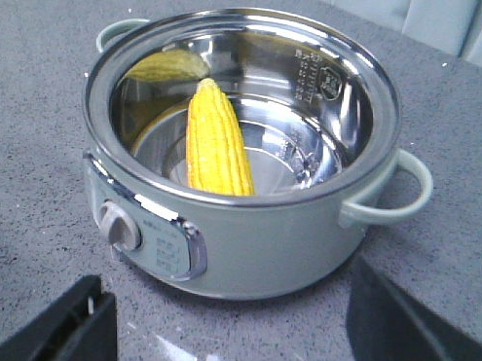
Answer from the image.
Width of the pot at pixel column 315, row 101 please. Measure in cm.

roughly 22.0 cm

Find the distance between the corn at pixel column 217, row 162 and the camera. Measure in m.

The corn at pixel column 217, row 162 sits about 0.373 m away.

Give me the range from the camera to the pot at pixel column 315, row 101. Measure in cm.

The depth is 44.5 cm.

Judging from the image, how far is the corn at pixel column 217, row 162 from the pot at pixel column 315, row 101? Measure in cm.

roughly 12.9 cm

